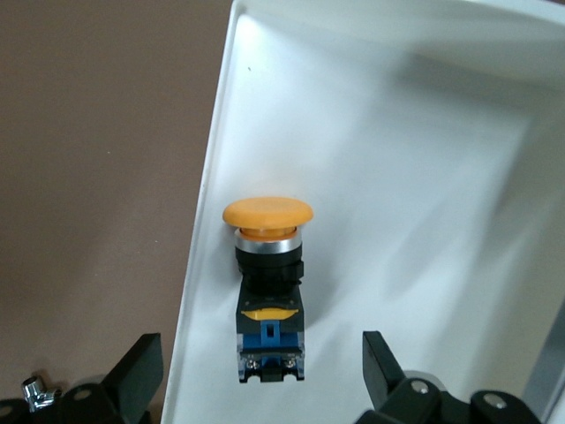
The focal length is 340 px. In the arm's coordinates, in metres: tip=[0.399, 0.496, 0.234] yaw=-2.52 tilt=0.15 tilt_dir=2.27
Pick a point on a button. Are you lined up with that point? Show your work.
Button: pixel (266, 283)
Spot straight below the gripper: (262, 337)
Error right in the image ≈ 0.002 m
Error up in the image ≈ 0.027 m
Image right, in the arm's axes = (cos(yaw), sin(yaw)) = (cos(-2.52), sin(-2.52)) = (-0.813, -0.582)
Image up, in the arm's axes = (-sin(yaw), cos(yaw)) = (0.582, -0.813)
Move = error right · image right + error up · image up = 0.002 · (-0.813, -0.582) + 0.027 · (0.582, -0.813) = (0.014, -0.023) m
Goal = tip + move = (0.399, 0.496) + (0.014, -0.023) = (0.413, 0.473) m
Distance to move = √(0.014² + (-0.023)²) = 0.027 m
Lined up (within 0.02 m)? 0.027 ≥ 0.02, so no
